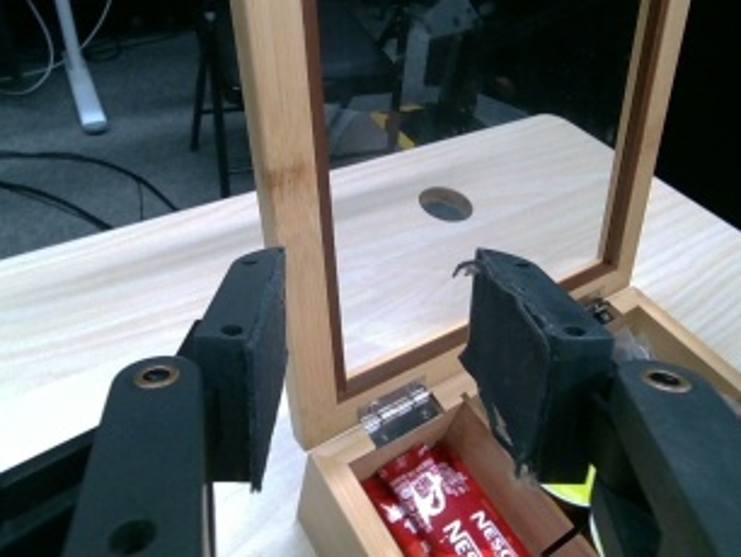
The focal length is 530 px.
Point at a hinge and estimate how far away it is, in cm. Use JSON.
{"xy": [405, 408], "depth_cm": 24.2}
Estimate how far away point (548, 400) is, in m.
0.076
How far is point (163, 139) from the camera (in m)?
1.582
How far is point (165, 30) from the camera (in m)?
2.132
